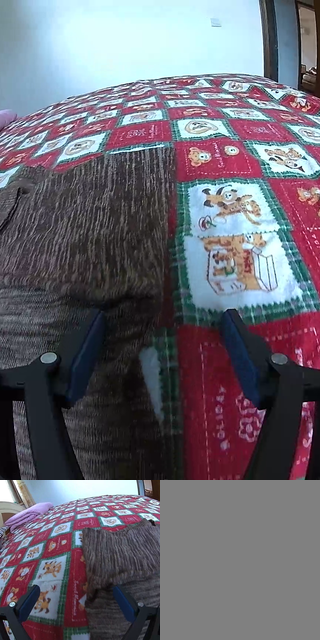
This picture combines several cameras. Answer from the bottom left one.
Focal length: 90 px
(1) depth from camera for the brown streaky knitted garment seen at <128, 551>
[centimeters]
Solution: 16.2 cm.
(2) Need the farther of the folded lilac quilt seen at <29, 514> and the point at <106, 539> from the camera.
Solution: The folded lilac quilt seen at <29, 514>.
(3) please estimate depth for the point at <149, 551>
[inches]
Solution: 5.9 in.
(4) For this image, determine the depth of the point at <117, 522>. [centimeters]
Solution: 28.3 cm.
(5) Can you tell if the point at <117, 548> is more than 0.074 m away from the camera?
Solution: Yes.
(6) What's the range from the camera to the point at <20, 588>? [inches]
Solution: 6.5 in.
